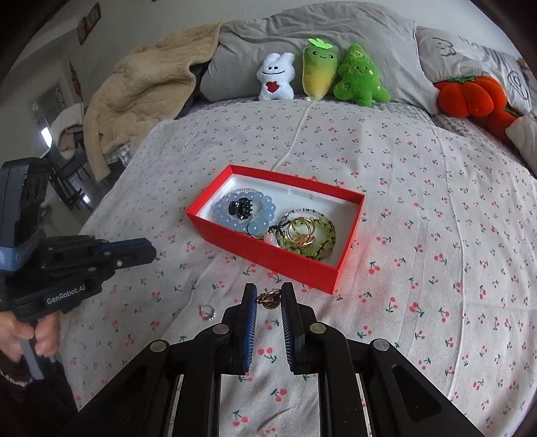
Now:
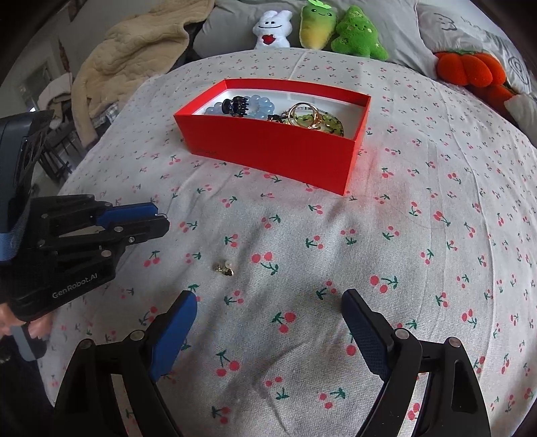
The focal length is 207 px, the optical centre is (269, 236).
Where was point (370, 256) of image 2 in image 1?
hidden
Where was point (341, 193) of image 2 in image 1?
[331, 293]
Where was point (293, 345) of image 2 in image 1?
[284, 409]
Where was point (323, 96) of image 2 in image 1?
[320, 192]
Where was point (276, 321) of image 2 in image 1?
[273, 394]
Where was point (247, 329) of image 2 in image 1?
[254, 398]
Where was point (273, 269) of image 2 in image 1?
[272, 359]
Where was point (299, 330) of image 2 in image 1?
[288, 400]
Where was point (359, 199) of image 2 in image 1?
[344, 299]
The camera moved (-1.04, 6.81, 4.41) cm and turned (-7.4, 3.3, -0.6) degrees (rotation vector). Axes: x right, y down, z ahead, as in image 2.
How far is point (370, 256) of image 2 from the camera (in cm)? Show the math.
Match in image 1: hidden, so can't triangulate
Depth by eye ≈ 12.5 cm
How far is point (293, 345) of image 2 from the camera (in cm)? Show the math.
Match in image 1: (284, 409)
Lens distortion: too large to triangulate
Depth by eye ≈ 10.4 cm
